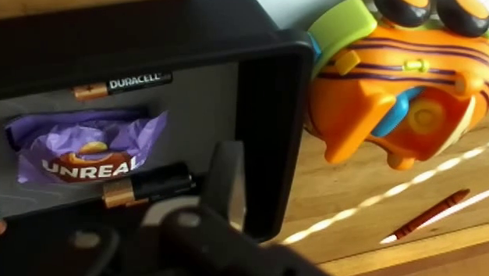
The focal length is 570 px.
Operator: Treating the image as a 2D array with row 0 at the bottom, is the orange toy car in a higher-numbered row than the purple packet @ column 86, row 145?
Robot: Yes.
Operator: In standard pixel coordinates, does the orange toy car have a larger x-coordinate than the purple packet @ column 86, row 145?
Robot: Yes.
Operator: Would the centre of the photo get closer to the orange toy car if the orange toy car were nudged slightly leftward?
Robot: Yes.
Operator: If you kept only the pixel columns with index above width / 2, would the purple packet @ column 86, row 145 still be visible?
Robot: No.
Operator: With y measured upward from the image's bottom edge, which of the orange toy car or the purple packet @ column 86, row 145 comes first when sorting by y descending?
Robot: The orange toy car.
